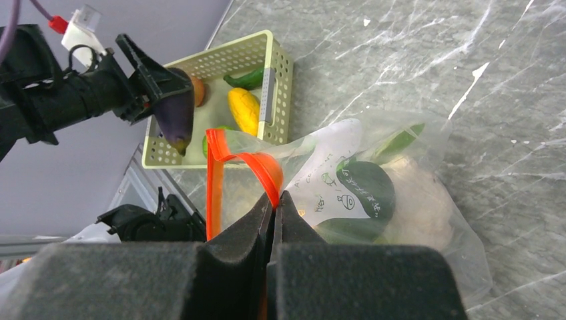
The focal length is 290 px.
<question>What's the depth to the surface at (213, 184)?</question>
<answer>181 mm.</answer>
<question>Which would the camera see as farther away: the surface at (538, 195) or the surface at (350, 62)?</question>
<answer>The surface at (350, 62).</answer>
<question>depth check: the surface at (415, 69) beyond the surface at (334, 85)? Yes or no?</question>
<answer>No.</answer>
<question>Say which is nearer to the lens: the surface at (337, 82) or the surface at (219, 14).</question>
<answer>The surface at (337, 82).</answer>
